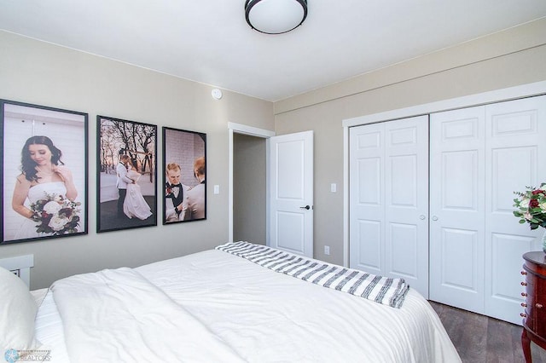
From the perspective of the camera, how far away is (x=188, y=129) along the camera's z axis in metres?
3.14

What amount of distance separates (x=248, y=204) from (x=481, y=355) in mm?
3479

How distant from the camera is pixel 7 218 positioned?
2.07 metres

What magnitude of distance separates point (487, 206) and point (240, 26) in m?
2.73

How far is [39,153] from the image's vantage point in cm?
219

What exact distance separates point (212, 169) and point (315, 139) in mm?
1502

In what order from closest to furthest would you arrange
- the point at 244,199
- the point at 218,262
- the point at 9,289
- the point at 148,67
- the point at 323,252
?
the point at 9,289, the point at 218,262, the point at 148,67, the point at 323,252, the point at 244,199

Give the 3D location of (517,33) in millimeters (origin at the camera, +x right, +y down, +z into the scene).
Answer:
(2084, -1262, 2182)

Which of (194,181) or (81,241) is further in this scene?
(194,181)

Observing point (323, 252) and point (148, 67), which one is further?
point (323, 252)

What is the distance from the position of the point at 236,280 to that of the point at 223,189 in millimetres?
1990

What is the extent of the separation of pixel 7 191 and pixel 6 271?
50.0 inches

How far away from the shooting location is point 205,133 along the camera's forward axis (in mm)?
3289

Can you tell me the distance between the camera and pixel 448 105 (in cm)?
254

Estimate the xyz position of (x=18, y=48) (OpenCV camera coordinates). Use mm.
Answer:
(-2150, -1120, 2160)

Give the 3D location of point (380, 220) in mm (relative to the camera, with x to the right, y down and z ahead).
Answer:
(1285, 462, 3047)

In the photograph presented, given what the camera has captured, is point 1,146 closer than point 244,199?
Yes

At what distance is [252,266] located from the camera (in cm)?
190

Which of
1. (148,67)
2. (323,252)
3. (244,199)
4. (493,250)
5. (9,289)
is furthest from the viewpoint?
(244,199)

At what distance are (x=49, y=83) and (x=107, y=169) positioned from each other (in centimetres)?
88

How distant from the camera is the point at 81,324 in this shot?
108 cm

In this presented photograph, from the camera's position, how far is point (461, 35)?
2293 mm

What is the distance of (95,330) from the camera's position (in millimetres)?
1043
